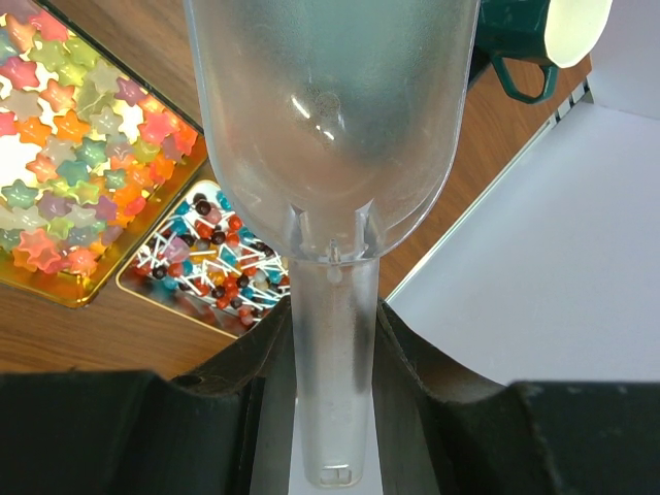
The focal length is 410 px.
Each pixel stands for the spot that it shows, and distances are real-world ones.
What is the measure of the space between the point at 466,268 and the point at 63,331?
496mm

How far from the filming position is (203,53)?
0.295ft

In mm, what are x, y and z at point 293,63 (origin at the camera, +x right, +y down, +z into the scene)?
(-10, -41, 87)

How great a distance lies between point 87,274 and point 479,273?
47.5 cm

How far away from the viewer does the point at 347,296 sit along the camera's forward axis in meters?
0.115

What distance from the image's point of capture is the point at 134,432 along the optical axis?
32 mm

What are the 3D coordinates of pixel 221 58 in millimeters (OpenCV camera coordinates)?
(-26, -43, 89)

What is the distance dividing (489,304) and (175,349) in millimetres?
398

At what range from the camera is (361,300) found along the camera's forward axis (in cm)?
11.8

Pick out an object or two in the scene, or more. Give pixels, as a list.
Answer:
- clear scoop (330,124)

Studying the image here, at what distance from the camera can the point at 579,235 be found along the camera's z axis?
20.49 inches

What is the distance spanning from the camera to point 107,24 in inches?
10.83

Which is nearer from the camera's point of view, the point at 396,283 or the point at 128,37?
the point at 128,37

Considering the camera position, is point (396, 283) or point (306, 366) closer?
point (306, 366)

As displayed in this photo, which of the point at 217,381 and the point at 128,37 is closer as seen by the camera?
the point at 217,381

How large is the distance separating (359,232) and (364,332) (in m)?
0.034

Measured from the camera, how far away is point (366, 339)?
0.408 ft

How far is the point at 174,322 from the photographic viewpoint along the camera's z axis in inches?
16.74
